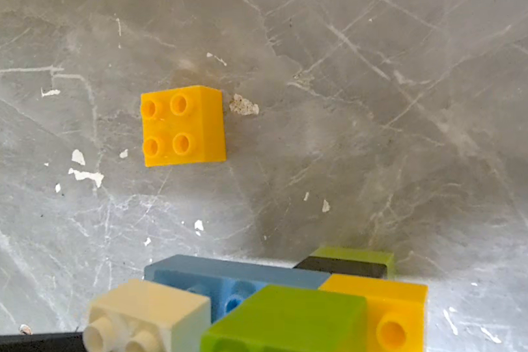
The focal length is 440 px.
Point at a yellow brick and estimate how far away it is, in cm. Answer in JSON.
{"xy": [182, 113], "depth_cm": 17.8}
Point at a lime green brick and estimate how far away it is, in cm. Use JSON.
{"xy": [295, 333], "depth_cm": 9.3}
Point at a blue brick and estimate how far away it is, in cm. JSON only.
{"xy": [226, 282], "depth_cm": 13.3}
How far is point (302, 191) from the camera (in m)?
0.18
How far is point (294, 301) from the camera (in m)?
0.11
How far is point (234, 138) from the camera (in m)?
0.19
